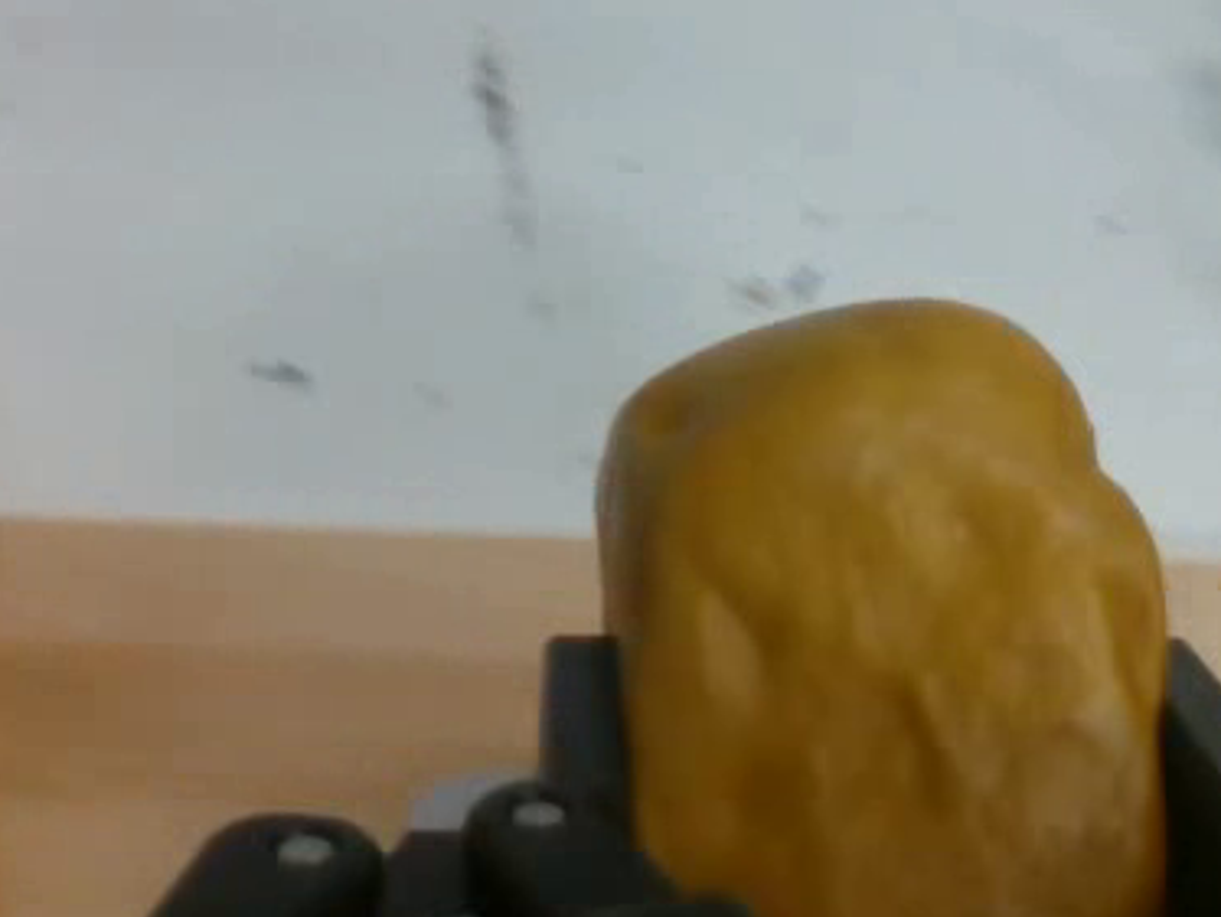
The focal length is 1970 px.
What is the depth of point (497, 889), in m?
0.13
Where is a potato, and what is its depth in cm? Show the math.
Location: (892, 644)
Edge pixels: (626, 694), (1163, 658)
Size in pixels = √((1163 - 626)² + (694 - 658)²) = 538 px
True size ≈ 4.2 cm
Depth = focal length × true size / size in pixels = 1970 × 4.2 / 538 = 15.4 cm
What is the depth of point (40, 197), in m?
0.36
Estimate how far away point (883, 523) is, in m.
0.16
